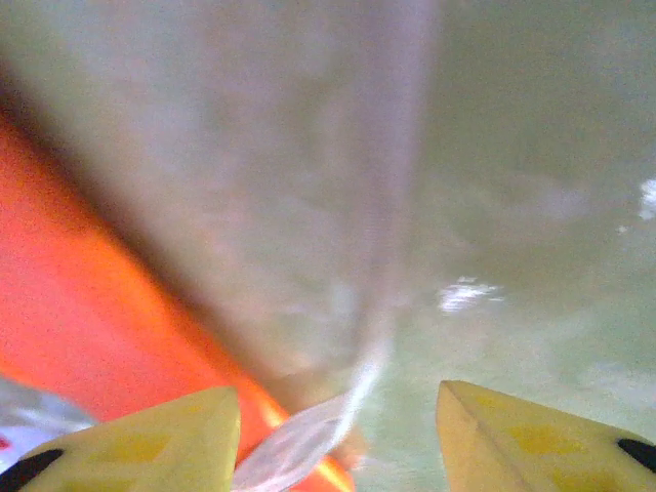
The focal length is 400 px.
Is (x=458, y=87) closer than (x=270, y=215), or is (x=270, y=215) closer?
(x=458, y=87)

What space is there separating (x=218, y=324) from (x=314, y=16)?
119 millimetres

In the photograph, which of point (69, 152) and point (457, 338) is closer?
point (457, 338)

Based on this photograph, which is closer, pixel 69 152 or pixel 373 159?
pixel 373 159

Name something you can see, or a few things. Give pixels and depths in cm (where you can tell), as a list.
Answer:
- ribbon [309,442]: 17.2 cm
- orange paper [83,309]

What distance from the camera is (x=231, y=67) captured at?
0.094 metres

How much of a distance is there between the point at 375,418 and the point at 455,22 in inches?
5.37

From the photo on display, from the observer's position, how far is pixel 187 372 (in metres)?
0.166

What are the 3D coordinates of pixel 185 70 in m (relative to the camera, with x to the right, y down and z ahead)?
(-0.037, -0.044, 0.100)

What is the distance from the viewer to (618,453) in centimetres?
6.0

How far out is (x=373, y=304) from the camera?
12.1cm

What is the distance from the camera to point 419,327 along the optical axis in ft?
0.389

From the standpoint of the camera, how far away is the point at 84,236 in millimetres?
144

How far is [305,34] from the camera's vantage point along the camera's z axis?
0.084m

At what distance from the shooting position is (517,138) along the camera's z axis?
79 millimetres

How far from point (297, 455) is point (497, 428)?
130mm

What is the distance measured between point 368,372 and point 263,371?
5.0 cm

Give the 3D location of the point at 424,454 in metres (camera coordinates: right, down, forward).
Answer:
(0.037, 0.082, 0.156)
